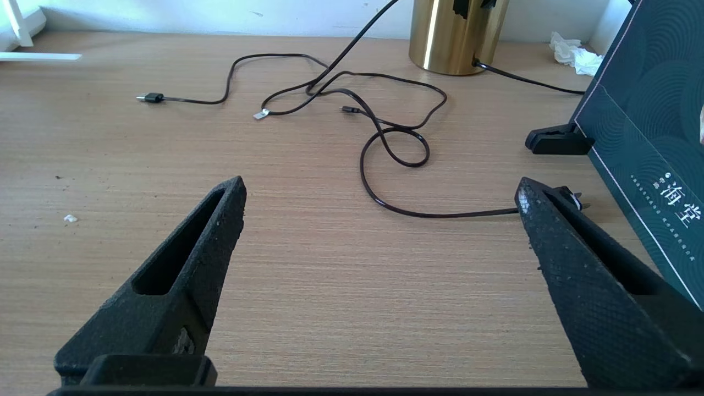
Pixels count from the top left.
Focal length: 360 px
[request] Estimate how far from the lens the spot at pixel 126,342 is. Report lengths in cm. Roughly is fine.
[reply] Roughly 6 cm from the viewpoint.
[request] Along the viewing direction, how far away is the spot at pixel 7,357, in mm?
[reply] The spot at pixel 7,357 sits about 227 mm away.
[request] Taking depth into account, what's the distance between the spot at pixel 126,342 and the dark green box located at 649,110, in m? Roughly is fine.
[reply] Roughly 0.38 m.
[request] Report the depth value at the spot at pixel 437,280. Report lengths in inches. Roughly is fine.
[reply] 11 in, roughly.
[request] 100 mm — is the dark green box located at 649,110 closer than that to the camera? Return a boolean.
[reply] false
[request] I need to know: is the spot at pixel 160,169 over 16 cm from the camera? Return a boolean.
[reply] true
